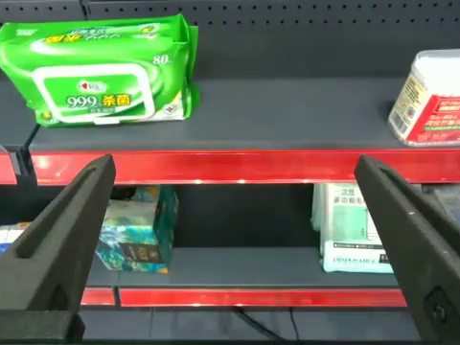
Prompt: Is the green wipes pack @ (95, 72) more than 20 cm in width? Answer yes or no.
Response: No

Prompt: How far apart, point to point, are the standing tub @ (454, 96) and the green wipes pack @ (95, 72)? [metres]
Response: ~0.345 m

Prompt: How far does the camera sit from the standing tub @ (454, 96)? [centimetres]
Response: ~29.1 cm

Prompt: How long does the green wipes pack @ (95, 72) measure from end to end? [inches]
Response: ~7.4 in

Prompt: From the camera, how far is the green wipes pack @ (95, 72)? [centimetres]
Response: ~31.0 cm

